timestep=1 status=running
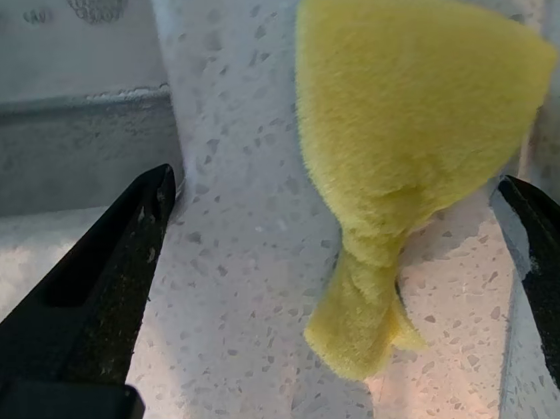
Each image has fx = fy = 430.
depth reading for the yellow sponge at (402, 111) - 10.3cm
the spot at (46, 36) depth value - 12.1cm
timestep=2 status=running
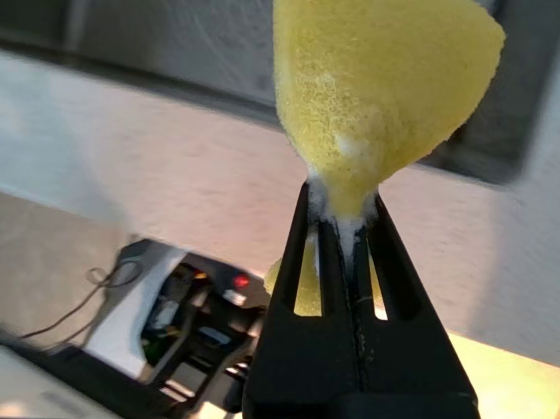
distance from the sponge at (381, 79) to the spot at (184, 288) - 101.5cm
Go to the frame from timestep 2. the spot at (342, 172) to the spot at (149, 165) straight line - 23.9cm
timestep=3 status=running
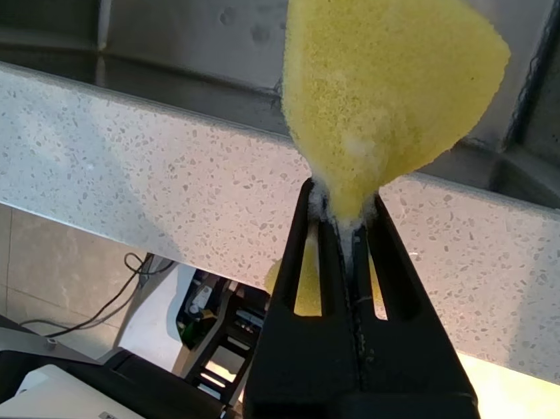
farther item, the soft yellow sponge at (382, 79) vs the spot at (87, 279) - the spot at (87, 279)
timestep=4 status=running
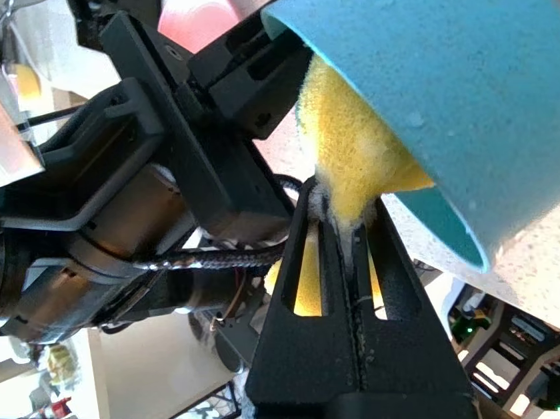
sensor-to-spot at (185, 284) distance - 54.4cm
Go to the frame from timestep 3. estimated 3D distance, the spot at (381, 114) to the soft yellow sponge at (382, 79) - 0.8cm
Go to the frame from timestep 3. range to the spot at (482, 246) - 25.3cm
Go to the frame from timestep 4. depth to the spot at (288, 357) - 7.5cm
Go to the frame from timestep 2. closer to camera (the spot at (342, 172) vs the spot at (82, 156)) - the spot at (342, 172)
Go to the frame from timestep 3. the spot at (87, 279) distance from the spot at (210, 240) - 131.7cm
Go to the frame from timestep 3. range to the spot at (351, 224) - 9.8cm
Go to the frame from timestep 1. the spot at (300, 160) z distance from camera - 12.6cm
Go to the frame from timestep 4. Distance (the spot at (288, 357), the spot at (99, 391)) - 159.7cm
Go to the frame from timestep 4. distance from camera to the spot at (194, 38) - 55.5cm
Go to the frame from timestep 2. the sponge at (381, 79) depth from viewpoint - 9.2cm
